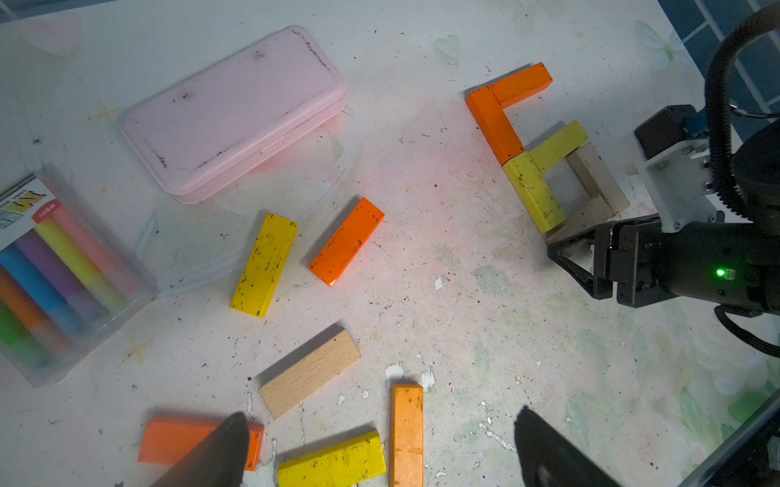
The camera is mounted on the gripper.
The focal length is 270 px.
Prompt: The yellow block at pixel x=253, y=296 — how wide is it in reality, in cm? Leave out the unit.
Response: 3.1

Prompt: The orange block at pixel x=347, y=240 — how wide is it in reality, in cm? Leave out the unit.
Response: 2.8

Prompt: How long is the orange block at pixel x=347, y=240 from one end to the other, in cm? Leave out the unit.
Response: 8.6

